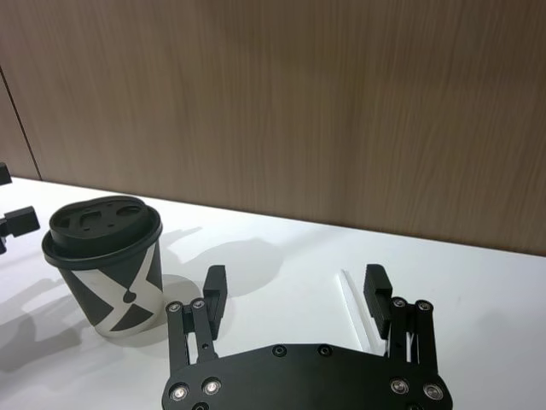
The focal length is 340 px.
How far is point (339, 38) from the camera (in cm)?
34.2
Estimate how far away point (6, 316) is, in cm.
31.7
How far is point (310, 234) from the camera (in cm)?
43.3
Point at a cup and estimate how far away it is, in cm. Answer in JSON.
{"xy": [101, 241], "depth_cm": 24.2}
